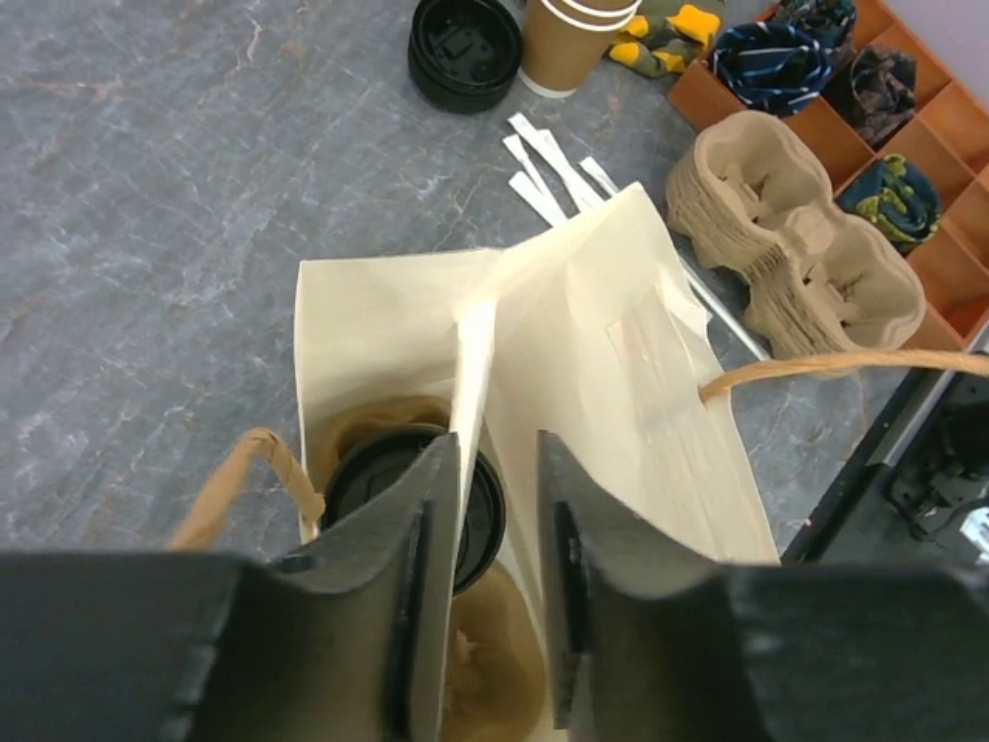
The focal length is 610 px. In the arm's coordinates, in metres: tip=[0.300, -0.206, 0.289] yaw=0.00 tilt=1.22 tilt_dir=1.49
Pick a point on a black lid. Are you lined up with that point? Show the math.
Black lid: pixel (373, 467)
Going straight down, the gripper lands at: (411, 535)
Offset right in the picture ≈ -0.029 m
Offset up in the picture ≈ 0.021 m
Picture right, in the arm's axes = (cos(yaw), sin(yaw)) = (cos(0.00), sin(0.00)) = (1.000, 0.000)
Picture up, in the arm's axes = (-sin(yaw), cos(yaw)) = (0.000, 1.000)
Move = offset right × picture right + offset up × picture up = -0.029 × (1.000, 0.000) + 0.021 × (0.000, 1.000) = (-0.029, 0.021) m
New position = tip + move = (0.300, -0.206) + (-0.029, 0.021) = (0.271, -0.185) m
Length of the move = √((-0.029)² + 0.021²) = 0.036 m
Lined up (within 0.02 m)? 0.036 ≥ 0.02, so no
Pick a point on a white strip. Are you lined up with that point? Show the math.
White strip: pixel (523, 186)
Going straight down, the gripper lands at: (411, 535)
Offset right in the picture ≈ 0.076 m
Offset up in the picture ≈ 0.280 m
Picture right, in the arm's axes = (cos(yaw), sin(yaw)) = (cos(0.00), sin(0.00)) = (1.000, 0.000)
Picture up, in the arm's axes = (-sin(yaw), cos(yaw)) = (0.000, 1.000)
Move = offset right × picture right + offset up × picture up = 0.076 × (1.000, 0.000) + 0.280 × (0.000, 1.000) = (0.076, 0.280) m
New position = tip + move = (0.300, -0.206) + (0.076, 0.280) = (0.376, 0.074) m
Length of the move = √(0.076² + 0.280²) = 0.290 m
Lined up (within 0.02 m)? 0.290 ≥ 0.02, so no
